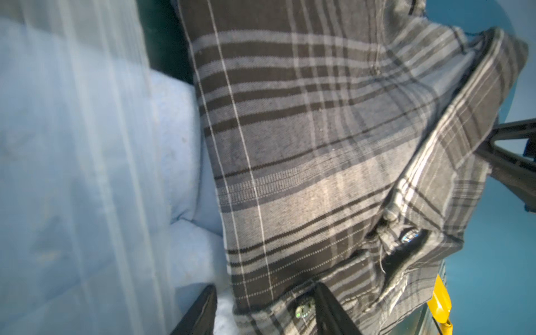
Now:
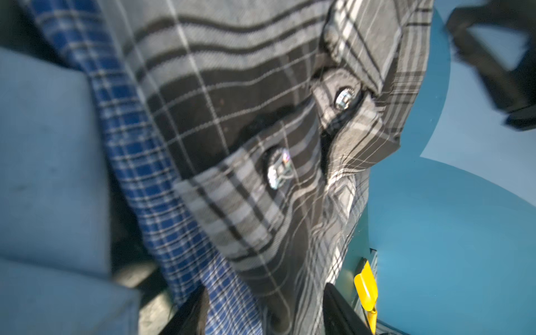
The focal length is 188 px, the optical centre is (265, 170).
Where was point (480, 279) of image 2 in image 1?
out of view
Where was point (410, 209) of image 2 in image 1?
[483, 212]
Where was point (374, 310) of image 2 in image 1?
[449, 323]
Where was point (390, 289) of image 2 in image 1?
[467, 306]
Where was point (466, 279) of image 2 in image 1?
out of view
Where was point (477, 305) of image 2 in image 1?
out of view
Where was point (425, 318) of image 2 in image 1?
out of view
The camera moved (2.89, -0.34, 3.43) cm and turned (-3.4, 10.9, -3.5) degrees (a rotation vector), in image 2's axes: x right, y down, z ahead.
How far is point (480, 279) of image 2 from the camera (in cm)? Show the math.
Match in image 1: out of view, so can't triangulate
Depth ≈ 37.5 cm
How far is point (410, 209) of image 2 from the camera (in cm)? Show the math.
Match in image 1: (483, 212)
Lens distortion: small
With the camera's turn undone = (483, 212) rotated by (3.4, -10.9, 3.5) degrees = (410, 204)
Parallax in y = 204 − 209 = -5 px, too small to triangulate
Depth ≈ 38.7 cm
